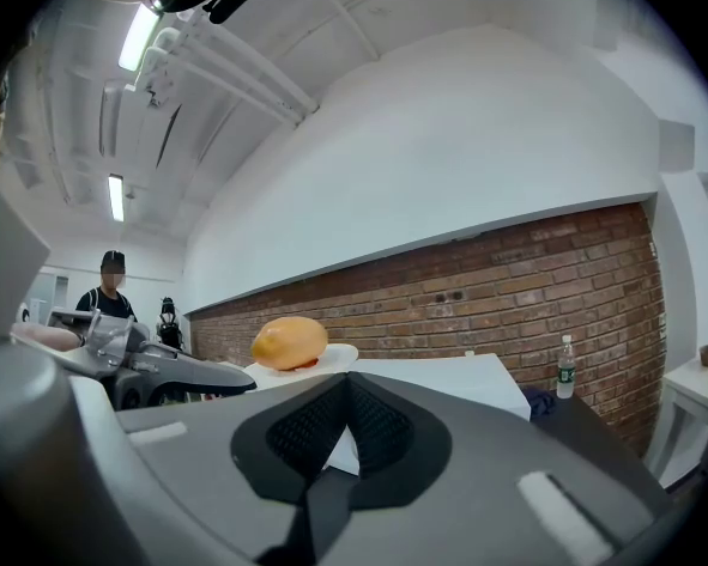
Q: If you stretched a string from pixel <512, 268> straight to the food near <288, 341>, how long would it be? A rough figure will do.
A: I get 81 centimeters.
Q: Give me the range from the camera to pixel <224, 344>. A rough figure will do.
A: 182 centimeters, roughly.
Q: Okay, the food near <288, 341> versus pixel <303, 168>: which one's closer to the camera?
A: It's the food near <288, 341>.
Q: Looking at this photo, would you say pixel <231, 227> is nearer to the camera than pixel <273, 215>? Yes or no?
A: no
